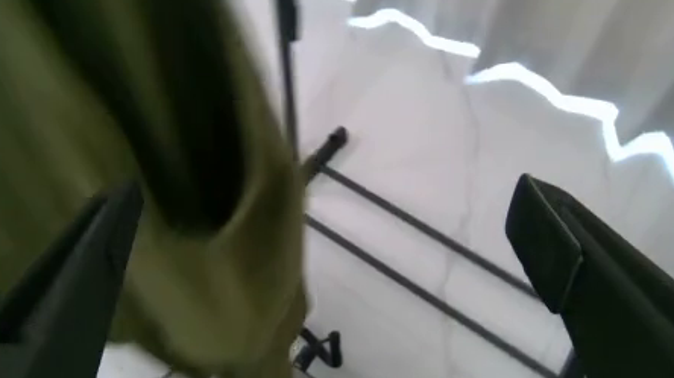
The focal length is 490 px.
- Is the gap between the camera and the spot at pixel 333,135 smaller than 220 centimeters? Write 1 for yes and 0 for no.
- 1
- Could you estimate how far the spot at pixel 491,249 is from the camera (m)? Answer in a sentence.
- From where the picture was taken, the spot at pixel 491,249 is about 1.174 meters away.
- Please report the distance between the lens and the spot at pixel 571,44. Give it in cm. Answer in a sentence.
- The spot at pixel 571,44 lies at roughly 131.4 centimeters from the camera.
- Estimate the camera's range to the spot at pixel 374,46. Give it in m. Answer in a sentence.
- The camera is separated from the spot at pixel 374,46 by 1.532 meters.
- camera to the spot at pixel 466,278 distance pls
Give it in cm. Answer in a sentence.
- The spot at pixel 466,278 appears at a camera distance of 112.5 centimeters.
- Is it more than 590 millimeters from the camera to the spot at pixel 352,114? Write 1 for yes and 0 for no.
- 1
